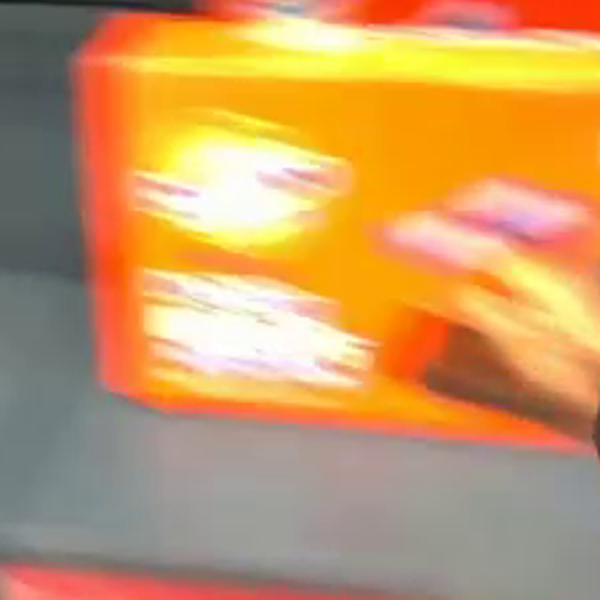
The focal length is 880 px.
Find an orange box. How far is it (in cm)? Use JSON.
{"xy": [436, 230], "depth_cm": 22.2}
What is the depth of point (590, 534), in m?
0.230
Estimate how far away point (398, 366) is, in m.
0.248
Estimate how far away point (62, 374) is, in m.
0.286
